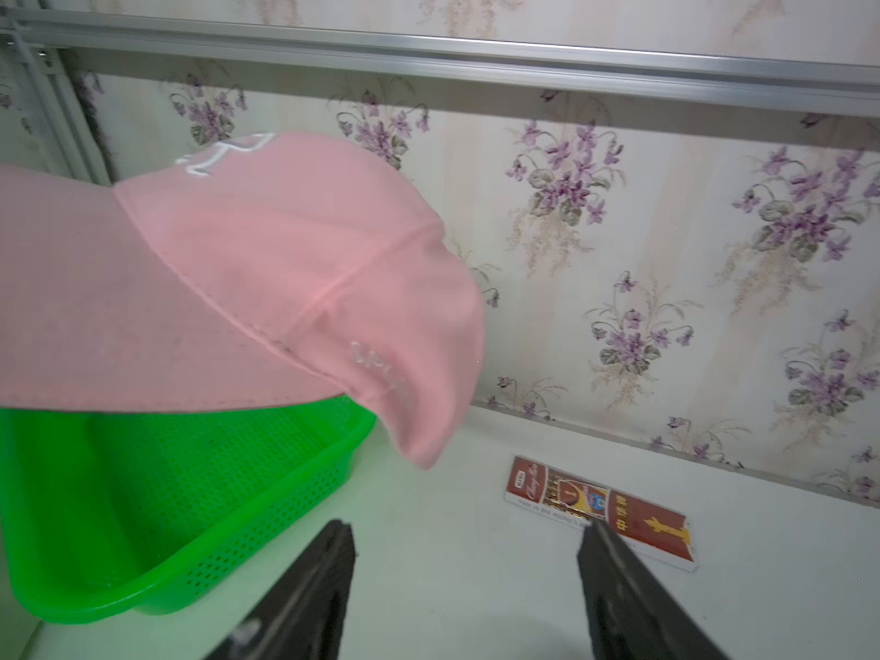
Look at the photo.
### Which side of the fingers is the green perforated basket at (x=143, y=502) on, and how far over (centimetres)? Roughly is fine.
32 cm to the left.

### How far does the arm still need to advance before the fingertips are even with the green perforated basket (centimetres)? Roughly is fine.
19 cm.

